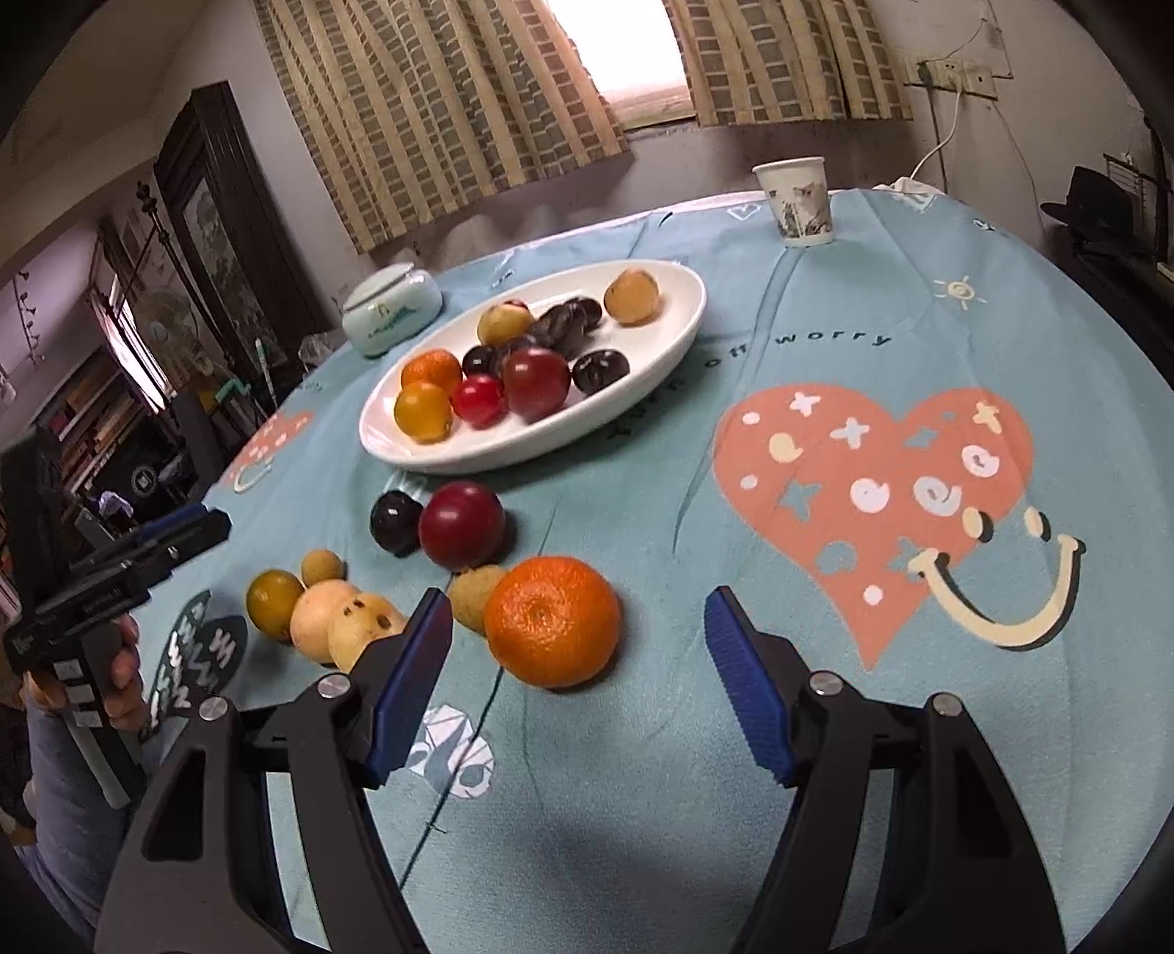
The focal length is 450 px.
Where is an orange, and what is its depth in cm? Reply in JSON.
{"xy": [552, 614], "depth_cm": 13.3}
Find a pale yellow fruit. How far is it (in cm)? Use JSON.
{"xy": [470, 591], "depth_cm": 16.2}
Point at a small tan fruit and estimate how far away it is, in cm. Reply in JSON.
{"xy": [633, 296], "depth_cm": 29.2}
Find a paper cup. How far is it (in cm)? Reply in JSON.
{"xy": [792, 183], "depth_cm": 30.2}
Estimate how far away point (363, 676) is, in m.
0.077
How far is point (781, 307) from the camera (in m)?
0.272
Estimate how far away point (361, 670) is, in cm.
7.9
